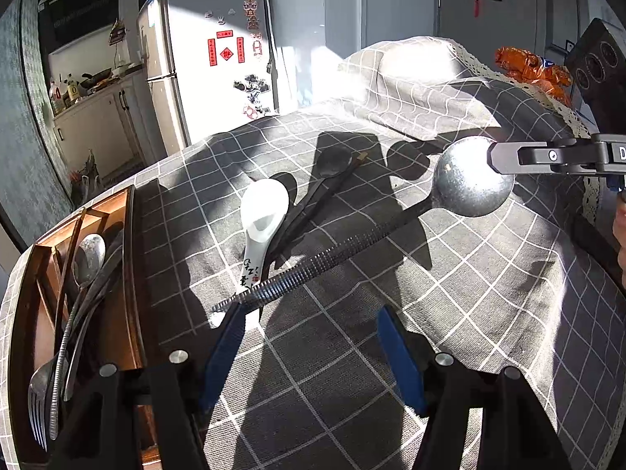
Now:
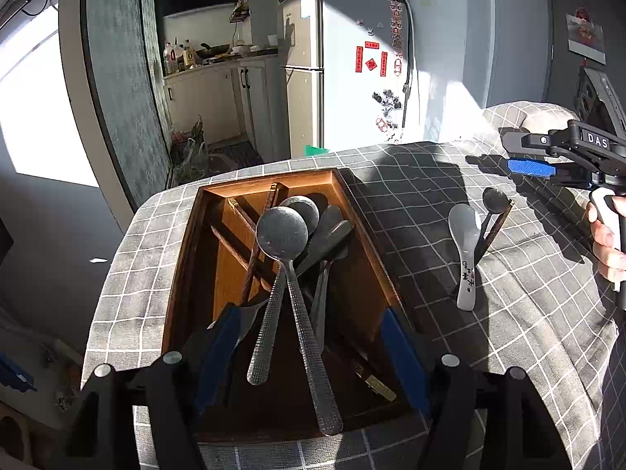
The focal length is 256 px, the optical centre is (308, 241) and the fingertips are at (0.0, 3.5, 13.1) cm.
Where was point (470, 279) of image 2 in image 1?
[249, 284]
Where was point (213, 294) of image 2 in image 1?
[34, 355]
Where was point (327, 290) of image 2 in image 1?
[84, 340]
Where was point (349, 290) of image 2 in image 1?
[110, 333]
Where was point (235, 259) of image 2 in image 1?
[46, 314]
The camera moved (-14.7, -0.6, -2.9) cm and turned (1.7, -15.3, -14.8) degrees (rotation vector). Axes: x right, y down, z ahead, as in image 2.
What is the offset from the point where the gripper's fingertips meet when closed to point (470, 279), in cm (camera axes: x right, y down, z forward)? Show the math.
Same point in image 1: (249, 284)
Lens distortion: too large to triangulate
Depth ~ 19.5 cm
Right of the camera ~ 14.6 cm
Down from the camera ~ 3.4 cm
From the fingertips = (right, down, depth) - fingertips = (14.6, 3.4, 19.5) - (0.0, 3.5, 13.1) = (14.6, -0.1, 6.4) cm
Would the fingertips close on that exact spot? no
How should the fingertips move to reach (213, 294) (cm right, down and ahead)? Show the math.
Same point in image 1: (34, 355)
Lens distortion: too large to triangulate
Depth ~ 19.8 cm
Right of the camera ~ -7.9 cm
Down from the camera ~ 4.4 cm
From the fingertips = (right, down, depth) - fingertips = (-7.9, 4.4, 19.8) - (0.0, 3.5, 13.1) = (-7.9, 0.9, 6.7) cm
Would the fingertips close on that exact spot? no
